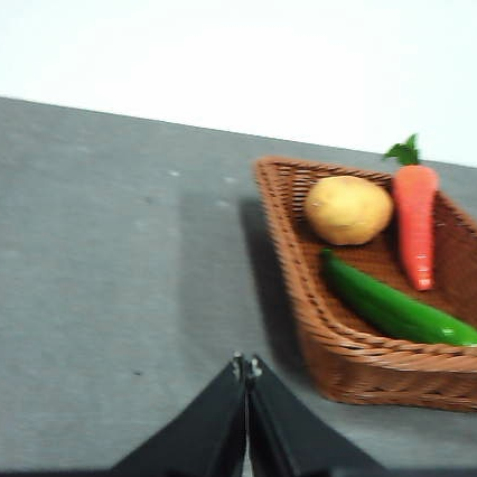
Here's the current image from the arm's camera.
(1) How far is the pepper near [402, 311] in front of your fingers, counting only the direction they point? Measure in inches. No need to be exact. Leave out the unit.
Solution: 8
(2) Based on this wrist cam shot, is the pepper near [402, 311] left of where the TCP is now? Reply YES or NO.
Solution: NO
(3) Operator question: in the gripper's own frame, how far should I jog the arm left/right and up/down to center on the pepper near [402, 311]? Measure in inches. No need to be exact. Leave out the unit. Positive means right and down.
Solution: 4, 3
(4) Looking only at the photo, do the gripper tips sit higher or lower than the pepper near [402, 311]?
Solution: lower
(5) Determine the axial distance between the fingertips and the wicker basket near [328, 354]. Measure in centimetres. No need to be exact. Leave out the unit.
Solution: 13
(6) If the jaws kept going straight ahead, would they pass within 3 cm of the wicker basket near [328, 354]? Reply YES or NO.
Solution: NO
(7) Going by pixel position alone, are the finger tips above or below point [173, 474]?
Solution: above
